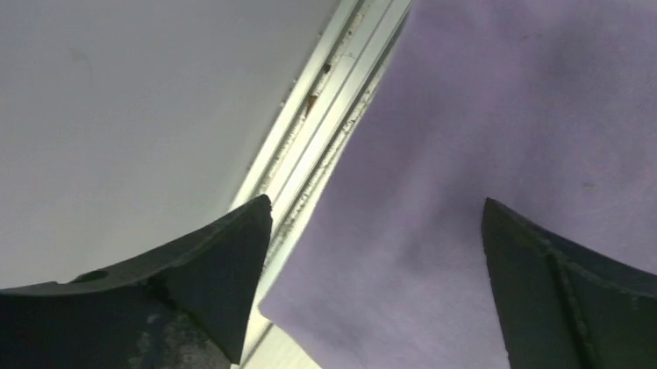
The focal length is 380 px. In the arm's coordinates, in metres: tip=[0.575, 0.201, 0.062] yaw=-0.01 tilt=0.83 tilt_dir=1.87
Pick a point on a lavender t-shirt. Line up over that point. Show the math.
Lavender t-shirt: at (559, 103)
Going straight down, the gripper lands at: (399, 189)
Error right in the image ≈ 0.069 m
Error up in the image ≈ 0.042 m
Image right, in the arm's axes = (cos(yaw), sin(yaw)) = (cos(-0.01), sin(-0.01)) = (1.000, -0.010)
Image up, in the arm's axes = (-sin(yaw), cos(yaw)) = (0.010, 1.000)
Move = error right × image right + error up × image up = 0.069 × (1.000, -0.010) + 0.042 × (0.010, 1.000) = (0.069, 0.041) m
Target = tip + move = (0.575, 0.201) + (0.069, 0.041) = (0.644, 0.242) m
Length of the move = √(0.069² + 0.041²) = 0.080 m
Lined up already (within 0.02 m)? 0.080 ≥ 0.02, so no
